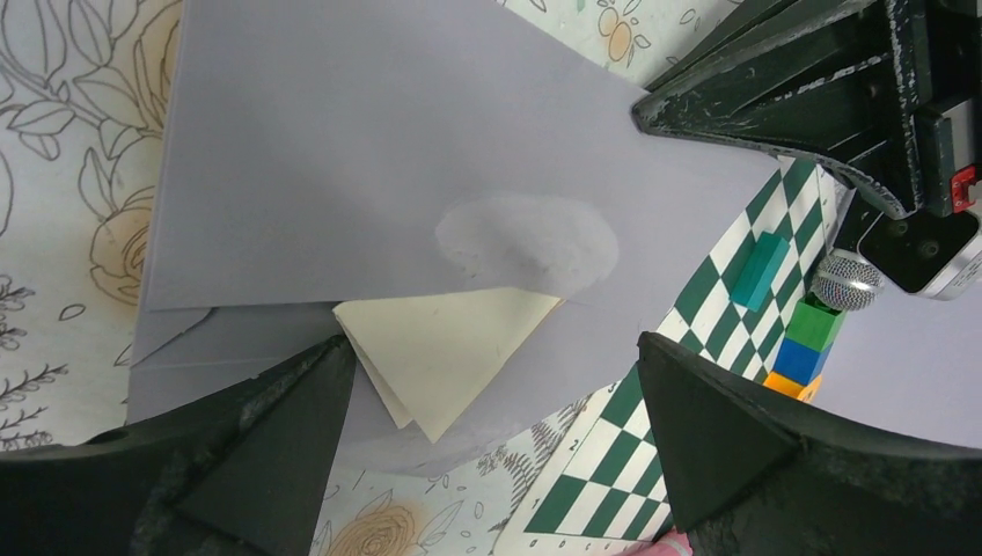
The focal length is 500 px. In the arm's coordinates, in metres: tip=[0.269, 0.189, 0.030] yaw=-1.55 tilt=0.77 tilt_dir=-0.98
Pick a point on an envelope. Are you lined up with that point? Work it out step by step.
Envelope: pixel (410, 156)
Going straight down, the gripper lands at: (438, 306)
Offset right in the picture ≈ -0.006 m
Offset up in the picture ≈ 0.051 m
Picture right, in the arm's axes = (cos(yaw), sin(yaw)) = (cos(-1.55), sin(-1.55)) = (0.021, -1.000)
Picture up, in the arm's axes = (-sin(yaw), cos(yaw)) = (1.000, 0.021)
Move = offset right · picture right + offset up · picture up = -0.006 · (0.021, -1.000) + 0.051 · (1.000, 0.021) = (0.051, 0.007) m
New position = tip + move = (0.269, 0.189) + (0.051, 0.007) = (0.320, 0.196) m
Length of the move = √(0.051² + 0.007²) = 0.051 m
Lined up (within 0.02 m)? 0.051 ≥ 0.02, so no
